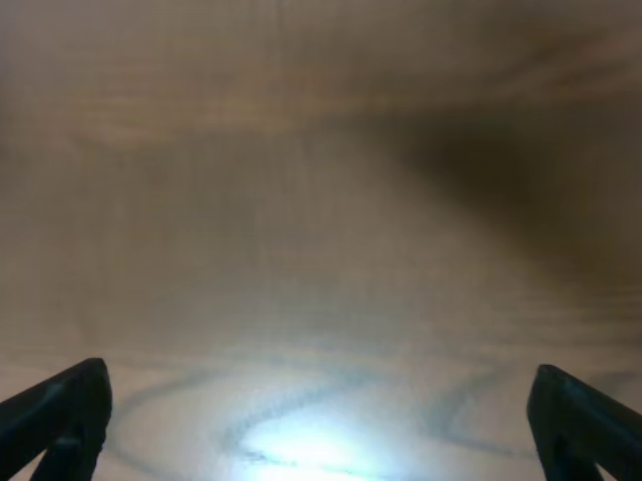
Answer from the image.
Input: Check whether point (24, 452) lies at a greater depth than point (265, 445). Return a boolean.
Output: False
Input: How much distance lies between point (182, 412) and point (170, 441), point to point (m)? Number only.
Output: 0.022
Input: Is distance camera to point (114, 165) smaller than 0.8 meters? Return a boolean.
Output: True
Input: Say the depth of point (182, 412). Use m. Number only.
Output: 0.305
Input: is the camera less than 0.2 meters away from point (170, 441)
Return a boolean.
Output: False
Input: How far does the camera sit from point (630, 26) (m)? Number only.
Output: 0.292
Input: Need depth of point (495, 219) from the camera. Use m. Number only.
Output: 0.289
